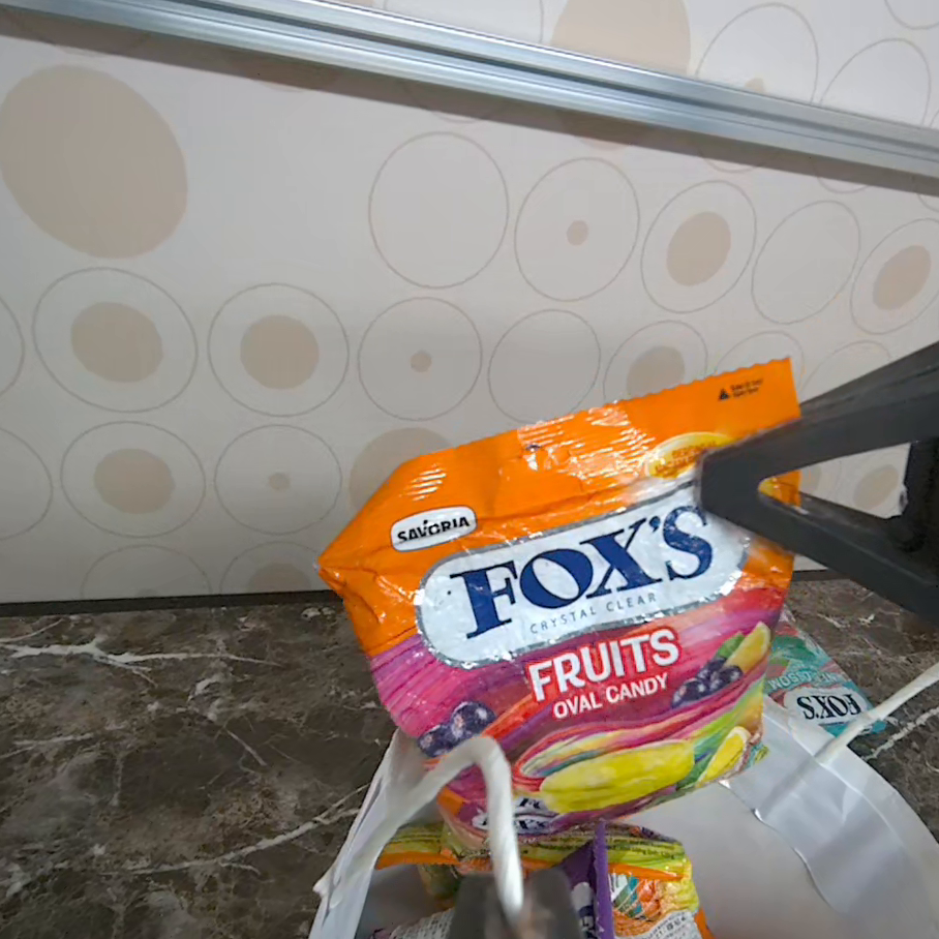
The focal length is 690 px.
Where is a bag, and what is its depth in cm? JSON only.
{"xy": [564, 611], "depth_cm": 19.7}
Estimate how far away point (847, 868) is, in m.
0.279
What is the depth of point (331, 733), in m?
0.531
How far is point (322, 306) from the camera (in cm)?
52.7
